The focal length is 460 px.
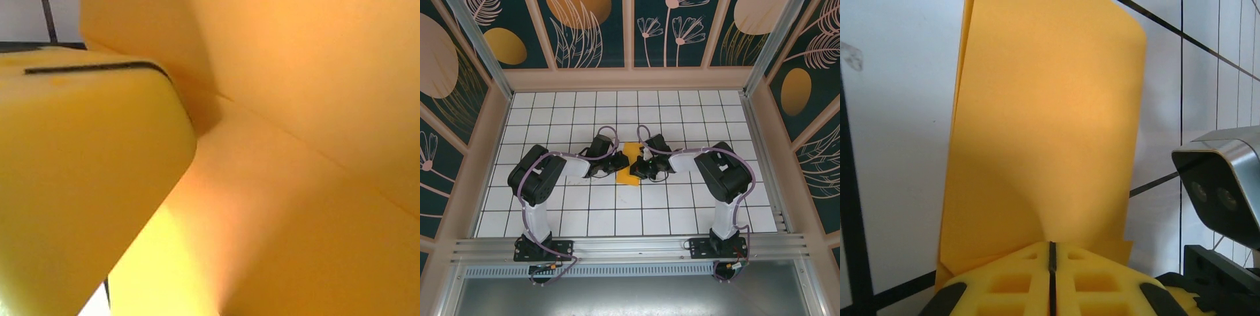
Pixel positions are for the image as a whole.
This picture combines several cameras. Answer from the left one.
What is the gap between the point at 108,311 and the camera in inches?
5.62

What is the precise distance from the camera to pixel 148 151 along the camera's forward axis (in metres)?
0.067

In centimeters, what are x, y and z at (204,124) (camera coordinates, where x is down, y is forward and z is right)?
(-0.6, 7.9, -0.1)

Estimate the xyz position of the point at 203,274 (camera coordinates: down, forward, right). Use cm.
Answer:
(2.4, 9.4, -0.1)

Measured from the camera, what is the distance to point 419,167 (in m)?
0.053

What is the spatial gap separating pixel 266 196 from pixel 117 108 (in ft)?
0.090

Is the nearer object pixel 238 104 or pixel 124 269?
pixel 238 104

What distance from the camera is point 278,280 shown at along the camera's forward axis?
3.03 inches

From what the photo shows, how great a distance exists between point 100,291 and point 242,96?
0.097 meters

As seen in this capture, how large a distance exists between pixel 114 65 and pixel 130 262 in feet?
0.201

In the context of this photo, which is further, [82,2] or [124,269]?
[124,269]

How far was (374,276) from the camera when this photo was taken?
63mm

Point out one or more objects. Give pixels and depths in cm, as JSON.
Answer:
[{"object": "sheet", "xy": [385, 121], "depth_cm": 5.4}]

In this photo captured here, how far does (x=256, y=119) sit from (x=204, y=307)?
0.158 ft

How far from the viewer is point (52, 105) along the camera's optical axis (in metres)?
0.057

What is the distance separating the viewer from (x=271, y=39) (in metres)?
0.063

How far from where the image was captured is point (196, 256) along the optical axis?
0.094 meters
